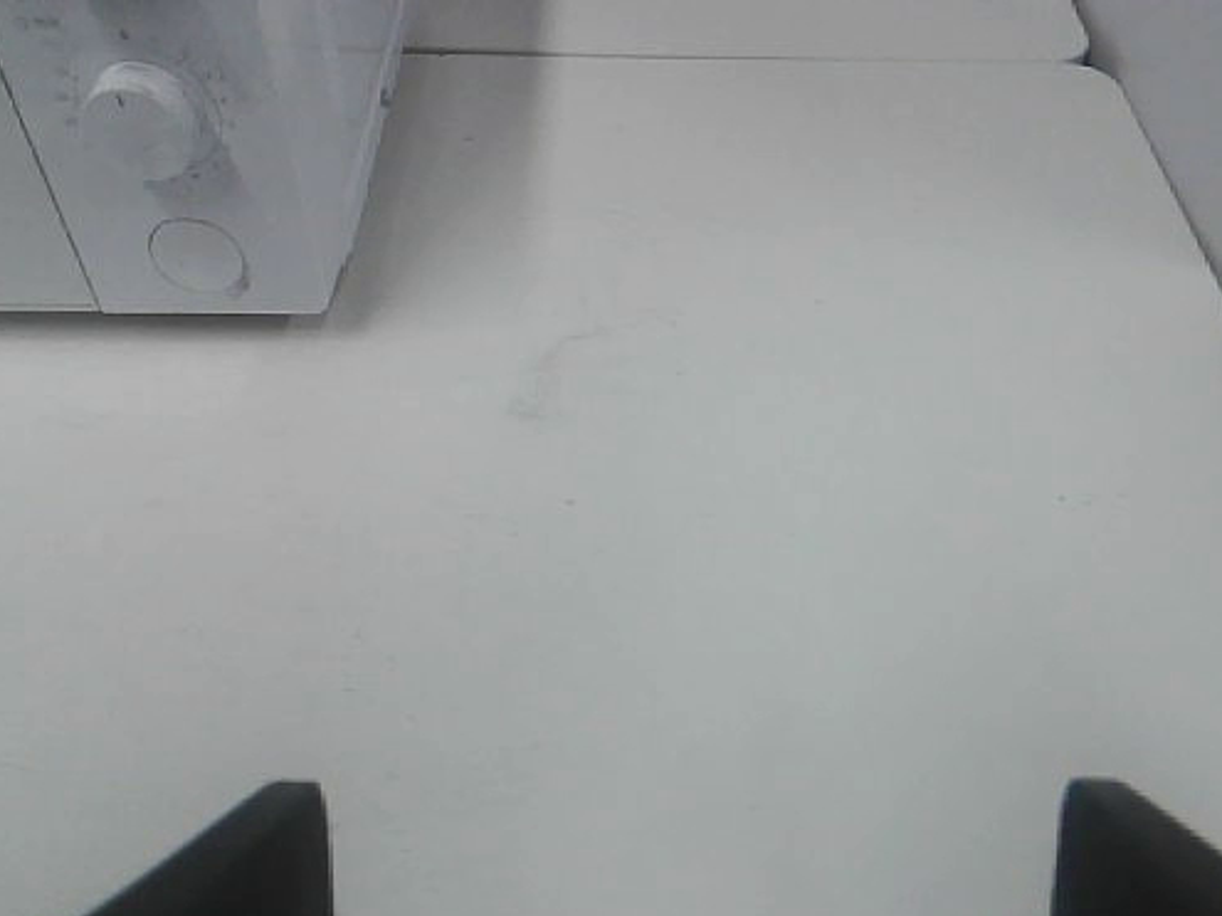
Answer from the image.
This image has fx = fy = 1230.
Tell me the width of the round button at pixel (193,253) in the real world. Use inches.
1.4in
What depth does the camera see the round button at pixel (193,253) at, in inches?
19.2in
